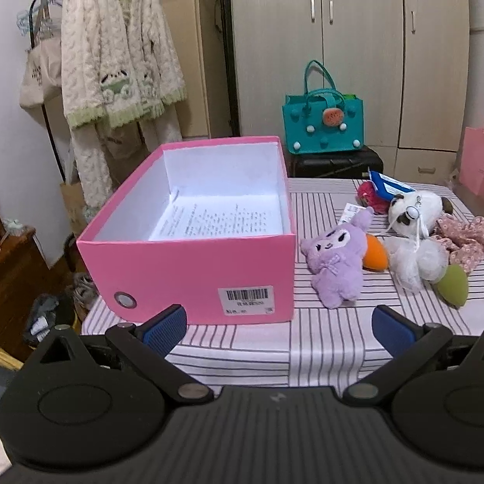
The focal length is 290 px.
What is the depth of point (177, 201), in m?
0.499
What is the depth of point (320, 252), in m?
0.325
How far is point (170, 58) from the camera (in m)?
0.946
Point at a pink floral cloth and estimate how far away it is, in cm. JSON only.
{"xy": [466, 242], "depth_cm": 32.6}
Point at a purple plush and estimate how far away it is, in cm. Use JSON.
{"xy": [334, 254], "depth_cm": 31.0}
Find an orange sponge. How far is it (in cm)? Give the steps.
Location: (375, 260)
Endpoints: (374, 269), (378, 239)
Size in pixels = √((378 - 374)² + (269 - 239)²) = 30 px
Actual size ≈ 3.7 cm
Depth = focal length · actual size / size in pixels = 290 · 3.7 / 30 = 35.8 cm
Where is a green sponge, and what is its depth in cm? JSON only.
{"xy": [453, 288], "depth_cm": 28.5}
